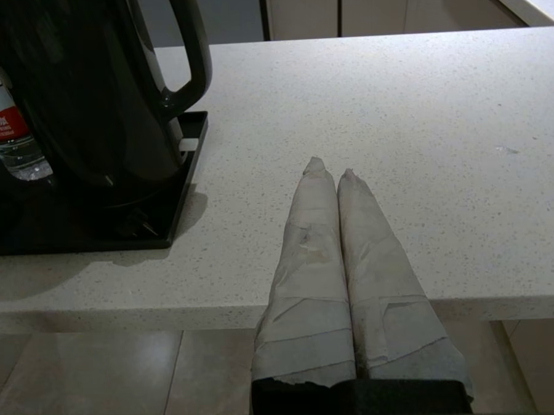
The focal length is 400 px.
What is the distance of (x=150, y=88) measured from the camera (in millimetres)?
367

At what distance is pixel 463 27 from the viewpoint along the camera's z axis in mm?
1350

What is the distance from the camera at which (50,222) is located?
0.428m

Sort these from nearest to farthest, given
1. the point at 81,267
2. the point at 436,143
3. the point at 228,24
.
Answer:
the point at 81,267 → the point at 436,143 → the point at 228,24

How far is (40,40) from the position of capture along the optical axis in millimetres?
310

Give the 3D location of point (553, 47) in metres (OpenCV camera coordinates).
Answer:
(0.449, -0.261, 0.611)

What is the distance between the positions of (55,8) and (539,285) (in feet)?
1.405

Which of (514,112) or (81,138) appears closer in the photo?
(81,138)

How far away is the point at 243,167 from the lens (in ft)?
1.509

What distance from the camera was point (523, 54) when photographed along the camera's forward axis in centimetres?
60.0

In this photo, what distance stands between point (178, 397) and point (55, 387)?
0.363 m

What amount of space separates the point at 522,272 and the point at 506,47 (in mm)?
473

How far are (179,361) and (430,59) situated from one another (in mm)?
1051

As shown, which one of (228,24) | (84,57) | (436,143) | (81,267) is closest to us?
(84,57)

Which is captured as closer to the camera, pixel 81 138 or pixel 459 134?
pixel 81 138

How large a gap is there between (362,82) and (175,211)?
34.7 cm

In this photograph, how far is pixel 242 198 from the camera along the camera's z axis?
421mm

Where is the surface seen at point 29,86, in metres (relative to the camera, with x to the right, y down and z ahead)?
(-0.201, -0.099, 0.336)

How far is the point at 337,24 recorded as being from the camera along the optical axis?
1.875 metres

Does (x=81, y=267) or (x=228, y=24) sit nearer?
(x=81, y=267)

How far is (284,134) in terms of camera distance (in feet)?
1.639

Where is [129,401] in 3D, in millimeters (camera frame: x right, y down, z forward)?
(-412, 547, 1128)

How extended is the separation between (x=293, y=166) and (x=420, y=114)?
0.190m
